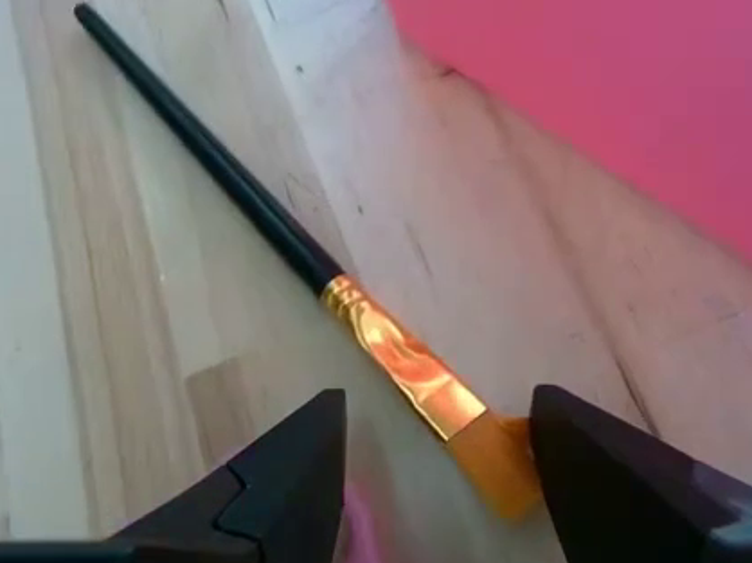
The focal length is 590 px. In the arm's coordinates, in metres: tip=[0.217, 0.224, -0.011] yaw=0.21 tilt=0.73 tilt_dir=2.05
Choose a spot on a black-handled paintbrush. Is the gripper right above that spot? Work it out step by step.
Black-handled paintbrush: pixel (274, 227)
Spot straight below the gripper: (453, 419)
Offset right in the image ≈ -0.037 m
Offset up in the image ≈ 0.043 m
Image right, in the arm's axes = (cos(yaw), sin(yaw)) = (cos(0.21), sin(0.21)) = (0.978, 0.208)
Image up, in the arm's axes = (-sin(yaw), cos(yaw)) = (-0.208, 0.978)
Move = offset right · image right + offset up · image up = -0.037 · (0.978, 0.208) + 0.043 · (-0.208, 0.978) = (-0.045, 0.034) m
New position = tip + move = (0.217, 0.224) + (-0.045, 0.034) = (0.172, 0.258) m
Distance to move = √((-0.045)² + 0.034²) = 0.056 m
Lined up (within 0.02 m)? 0.056 ≥ 0.02, so no
